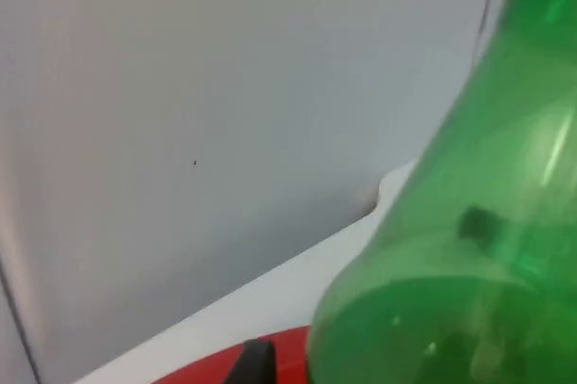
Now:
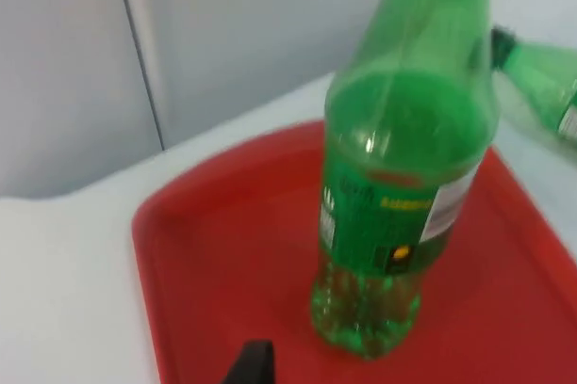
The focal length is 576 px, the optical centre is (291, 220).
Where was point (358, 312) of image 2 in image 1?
out of view
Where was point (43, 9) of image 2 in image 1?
out of view
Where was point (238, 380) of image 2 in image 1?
on the gripper
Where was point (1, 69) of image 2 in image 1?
out of view
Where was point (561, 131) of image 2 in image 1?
out of view
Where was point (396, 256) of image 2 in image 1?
out of view
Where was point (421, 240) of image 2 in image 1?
out of view
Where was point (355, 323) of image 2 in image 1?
out of view
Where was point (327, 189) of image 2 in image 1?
out of view
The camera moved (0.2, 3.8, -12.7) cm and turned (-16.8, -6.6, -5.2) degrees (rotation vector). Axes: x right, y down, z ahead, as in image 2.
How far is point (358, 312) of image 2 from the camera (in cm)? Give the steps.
In image 1: out of view, so can't triangulate
Depth by eye: about 28.4 cm
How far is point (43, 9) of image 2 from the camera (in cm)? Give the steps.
In image 1: out of view, so can't triangulate
Depth by eye: about 33.1 cm
